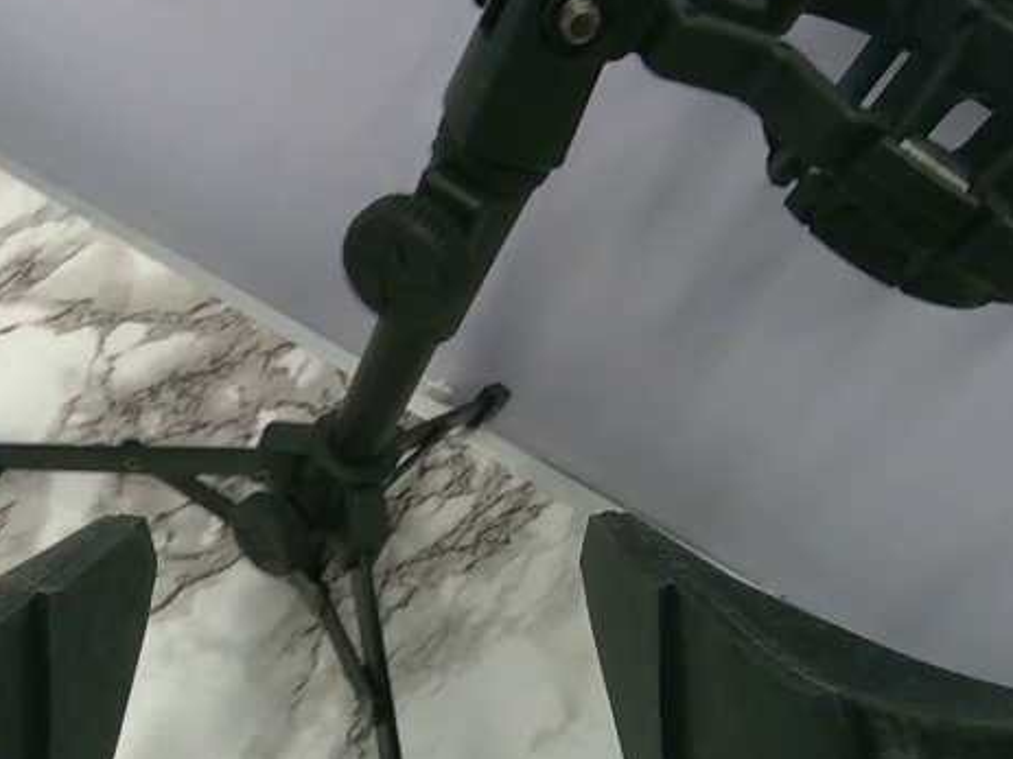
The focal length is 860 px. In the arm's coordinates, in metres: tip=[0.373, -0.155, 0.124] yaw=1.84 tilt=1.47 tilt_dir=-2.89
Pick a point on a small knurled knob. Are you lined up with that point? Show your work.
Small knurled knob: at (403, 250)
Going straight down, the gripper lands at: (322, 715)
Error right in the picture ≈ 0.002 m
Error up in the picture ≈ 0.033 m
Picture right, in the arm's axes = (cos(yaw), sin(yaw)) = (cos(1.84), sin(1.84)) = (-0.266, 0.964)
Picture up, in the arm's axes = (-sin(yaw), cos(yaw)) = (-0.964, -0.266)
Move = error right × picture right + error up × picture up = 0.002 × (-0.266, 0.964) + 0.033 × (-0.964, -0.266) = (-0.032, -0.007) m
Target = tip + move = (0.373, -0.155) + (-0.032, -0.007) = (0.341, -0.162) m
Distance to move = √((-0.032)² + (-0.007)²) = 0.033 m
Lined up (within 0.02 m)? 0.033 ≥ 0.02, so no
